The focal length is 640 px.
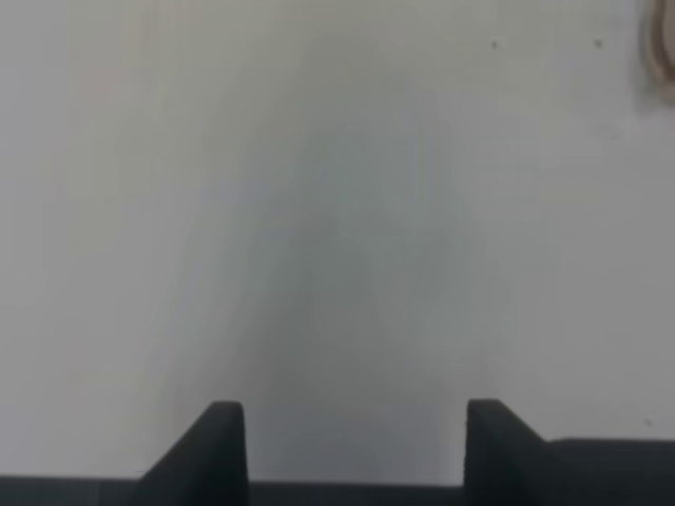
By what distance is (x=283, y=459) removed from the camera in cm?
33.9

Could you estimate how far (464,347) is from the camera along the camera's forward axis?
348 millimetres

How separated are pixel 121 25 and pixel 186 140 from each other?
0.09 m

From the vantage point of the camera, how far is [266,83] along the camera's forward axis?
382mm

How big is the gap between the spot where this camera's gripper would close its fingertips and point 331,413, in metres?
0.23

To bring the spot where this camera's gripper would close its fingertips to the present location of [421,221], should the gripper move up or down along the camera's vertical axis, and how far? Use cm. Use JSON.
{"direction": "up", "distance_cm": 5.0}

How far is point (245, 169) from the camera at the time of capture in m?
0.37

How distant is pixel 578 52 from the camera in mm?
381

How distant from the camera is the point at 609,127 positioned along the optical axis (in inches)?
14.63

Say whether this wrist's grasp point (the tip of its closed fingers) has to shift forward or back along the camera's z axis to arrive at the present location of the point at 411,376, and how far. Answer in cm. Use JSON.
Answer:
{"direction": "forward", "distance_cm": 22.2}

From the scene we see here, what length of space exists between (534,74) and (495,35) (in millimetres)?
33

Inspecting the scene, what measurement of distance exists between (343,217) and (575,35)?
177 millimetres

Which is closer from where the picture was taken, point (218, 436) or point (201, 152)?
point (218, 436)

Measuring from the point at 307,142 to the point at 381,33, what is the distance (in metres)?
0.08

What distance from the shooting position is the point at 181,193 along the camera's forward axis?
0.37 meters

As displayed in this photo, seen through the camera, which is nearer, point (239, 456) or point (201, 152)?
point (239, 456)

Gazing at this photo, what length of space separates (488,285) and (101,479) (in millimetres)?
231

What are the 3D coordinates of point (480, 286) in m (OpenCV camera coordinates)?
(0.076, 0.016, 0.355)

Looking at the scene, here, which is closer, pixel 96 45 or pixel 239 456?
pixel 239 456

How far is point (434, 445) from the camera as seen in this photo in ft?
1.11

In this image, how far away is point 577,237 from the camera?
0.36 metres

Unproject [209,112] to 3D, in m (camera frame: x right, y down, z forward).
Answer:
(-0.079, -0.086, 0.379)

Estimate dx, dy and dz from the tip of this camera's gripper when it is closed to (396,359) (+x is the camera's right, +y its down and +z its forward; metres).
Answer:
(0.026, 0.026, 0.224)

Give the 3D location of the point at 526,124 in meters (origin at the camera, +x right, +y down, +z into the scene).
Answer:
(0.107, -0.077, 0.373)

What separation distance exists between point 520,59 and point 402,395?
8.19 inches
